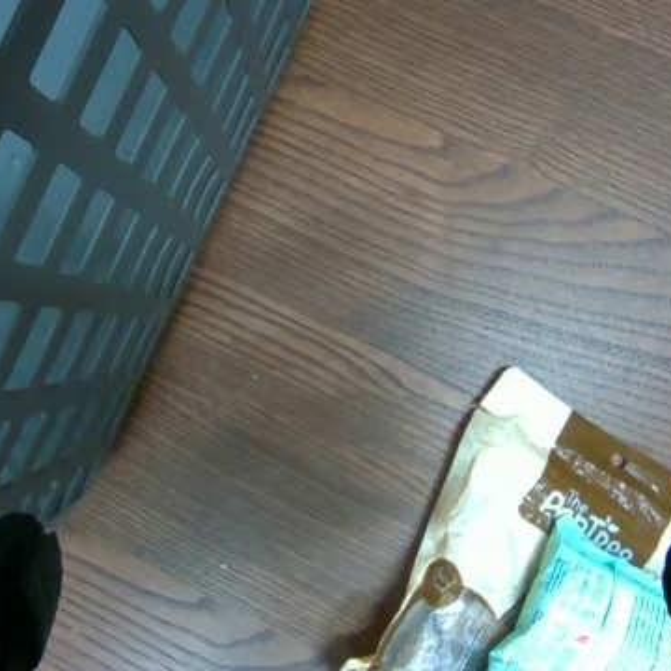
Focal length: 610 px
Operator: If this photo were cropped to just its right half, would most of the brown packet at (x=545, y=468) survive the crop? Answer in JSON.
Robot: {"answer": "yes"}
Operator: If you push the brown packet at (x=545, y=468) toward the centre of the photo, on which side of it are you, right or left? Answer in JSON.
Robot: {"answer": "right"}
